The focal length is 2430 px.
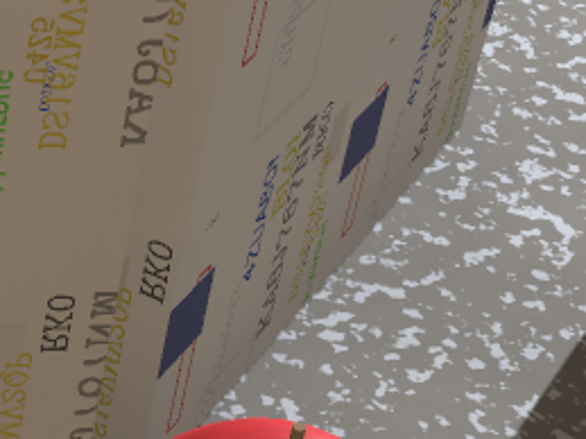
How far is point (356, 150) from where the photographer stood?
1.871 ft

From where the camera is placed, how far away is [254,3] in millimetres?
458

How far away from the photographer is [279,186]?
52.2 cm

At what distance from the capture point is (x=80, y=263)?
1.281 ft
